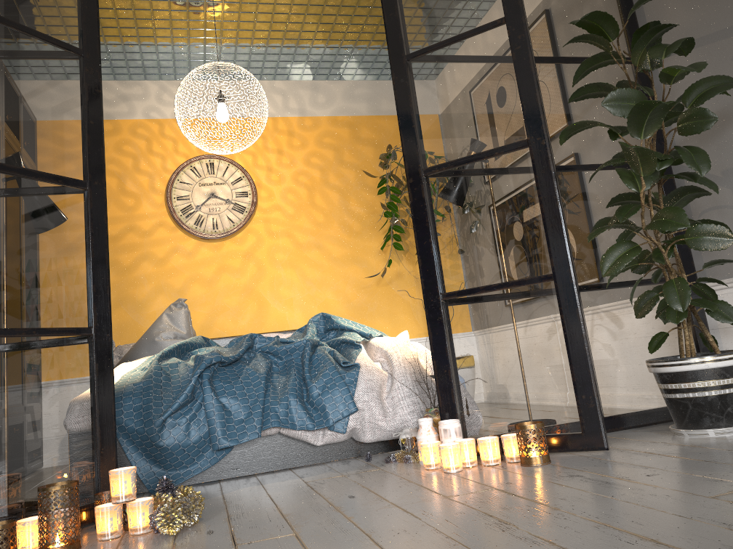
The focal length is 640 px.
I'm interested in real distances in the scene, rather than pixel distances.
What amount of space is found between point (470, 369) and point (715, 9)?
6.46 ft

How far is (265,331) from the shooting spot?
5.21 metres

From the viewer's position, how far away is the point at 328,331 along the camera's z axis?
12.0 ft

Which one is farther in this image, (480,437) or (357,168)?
(357,168)

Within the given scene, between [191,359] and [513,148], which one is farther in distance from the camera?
[191,359]

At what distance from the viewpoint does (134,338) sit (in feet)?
16.3

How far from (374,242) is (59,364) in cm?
357

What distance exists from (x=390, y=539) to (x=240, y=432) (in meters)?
1.35

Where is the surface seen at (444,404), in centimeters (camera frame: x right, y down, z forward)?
(32, 53, 270)

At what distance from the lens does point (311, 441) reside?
2.94m

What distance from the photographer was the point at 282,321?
5.25m

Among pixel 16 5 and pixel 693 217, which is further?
pixel 693 217

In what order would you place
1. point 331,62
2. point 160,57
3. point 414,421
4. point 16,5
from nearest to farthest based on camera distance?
point 16,5, point 414,421, point 160,57, point 331,62

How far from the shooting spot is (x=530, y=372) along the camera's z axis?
8.30ft

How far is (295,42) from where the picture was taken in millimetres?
4971

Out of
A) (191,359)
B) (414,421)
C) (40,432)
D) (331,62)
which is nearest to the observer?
(40,432)

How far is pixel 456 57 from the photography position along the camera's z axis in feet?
9.07

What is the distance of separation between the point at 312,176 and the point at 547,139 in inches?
128

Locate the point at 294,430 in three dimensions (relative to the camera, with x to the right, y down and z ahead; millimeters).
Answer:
(-319, 692, 2920)

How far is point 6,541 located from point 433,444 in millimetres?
1424

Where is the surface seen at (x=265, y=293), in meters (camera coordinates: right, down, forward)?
(-0.82, 0.15, 5.26)

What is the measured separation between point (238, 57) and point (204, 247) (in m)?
1.57

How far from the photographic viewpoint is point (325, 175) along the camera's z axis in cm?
555
